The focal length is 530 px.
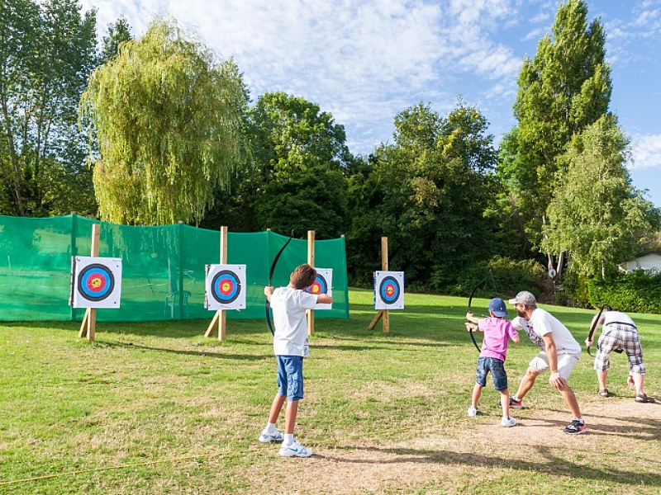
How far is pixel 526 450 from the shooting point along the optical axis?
3.98 metres

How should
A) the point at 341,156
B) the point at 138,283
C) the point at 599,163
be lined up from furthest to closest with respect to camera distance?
the point at 341,156 > the point at 599,163 > the point at 138,283

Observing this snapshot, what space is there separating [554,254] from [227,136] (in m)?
20.4

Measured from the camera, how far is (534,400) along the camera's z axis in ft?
18.2

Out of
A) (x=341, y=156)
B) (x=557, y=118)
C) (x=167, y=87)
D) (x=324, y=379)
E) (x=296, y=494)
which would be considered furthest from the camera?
(x=341, y=156)

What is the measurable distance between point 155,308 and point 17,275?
7.93 feet

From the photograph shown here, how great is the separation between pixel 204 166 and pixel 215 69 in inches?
103

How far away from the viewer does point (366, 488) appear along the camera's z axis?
126 inches

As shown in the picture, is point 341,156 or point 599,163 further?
point 341,156

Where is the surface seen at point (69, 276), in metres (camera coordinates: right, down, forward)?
(-4.62, 0.52, 9.34)

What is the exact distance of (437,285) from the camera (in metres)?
31.9

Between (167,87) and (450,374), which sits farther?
(167,87)

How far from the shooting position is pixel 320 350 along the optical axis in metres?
8.34

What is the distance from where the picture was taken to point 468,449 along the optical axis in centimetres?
398

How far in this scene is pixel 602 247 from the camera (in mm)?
23484

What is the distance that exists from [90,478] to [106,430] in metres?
0.95

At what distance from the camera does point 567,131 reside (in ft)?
100

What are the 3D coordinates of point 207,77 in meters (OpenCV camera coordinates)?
(-3.12, -4.34, 13.41)

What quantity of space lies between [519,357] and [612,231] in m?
18.2

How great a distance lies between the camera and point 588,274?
2477cm

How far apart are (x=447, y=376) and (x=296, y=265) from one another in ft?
18.4

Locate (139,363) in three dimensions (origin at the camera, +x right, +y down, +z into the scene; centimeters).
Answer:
(-246, 149, 677)

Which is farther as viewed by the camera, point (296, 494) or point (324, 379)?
point (324, 379)
